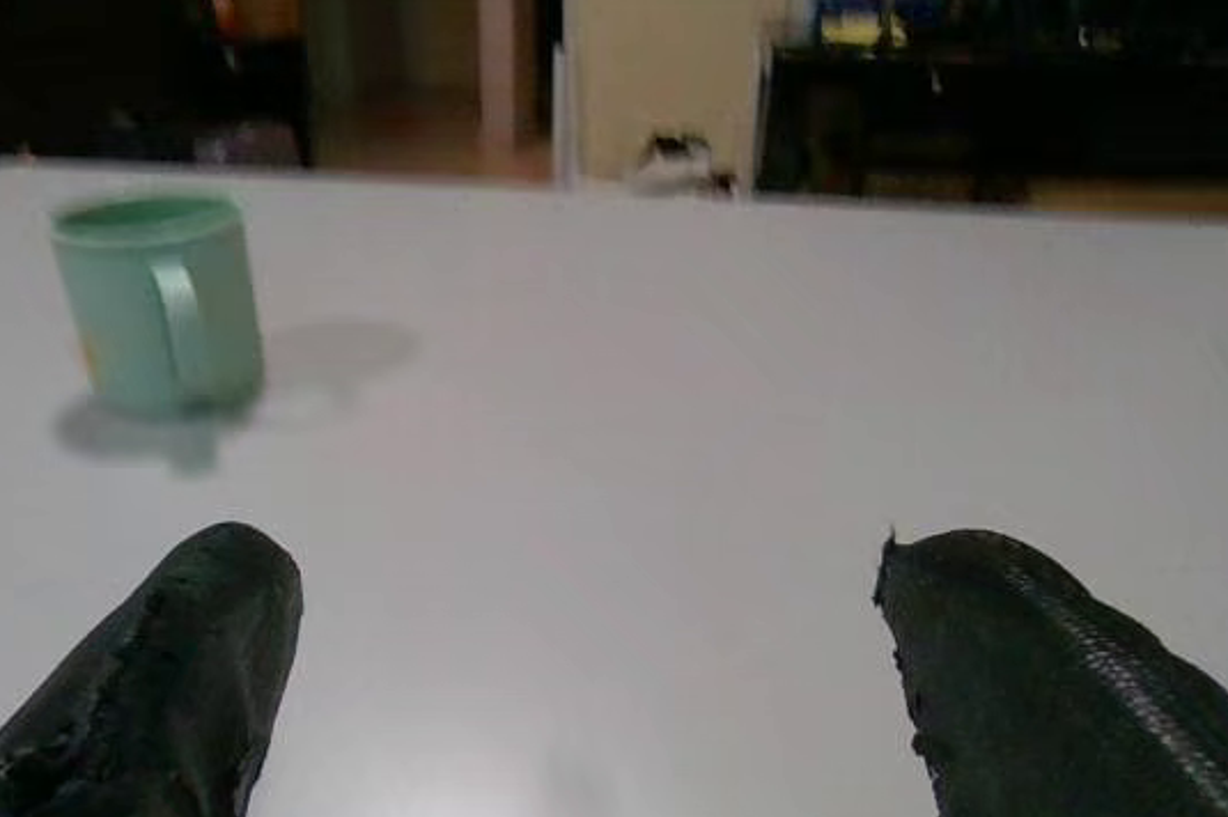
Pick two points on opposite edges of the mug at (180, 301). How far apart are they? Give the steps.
Physical size ≈ 7.2 cm
Edge pixels: (72, 319), (254, 290)
Size in pixels = sqrt((254 - 72)^2 + (319 - 290)^2) = 184 px
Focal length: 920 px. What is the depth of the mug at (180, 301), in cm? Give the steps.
Depth = focal length * physical size / size in pixels = 920 * 7.2 / 184 = 36.0 cm
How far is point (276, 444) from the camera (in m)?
0.370
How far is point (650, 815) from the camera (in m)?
0.214
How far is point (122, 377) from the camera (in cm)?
38.0
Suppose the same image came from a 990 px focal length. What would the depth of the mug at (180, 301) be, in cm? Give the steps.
Depth = focal length * physical size / size in pixels = 990 * 7.2 / 184 = 38.7 cm
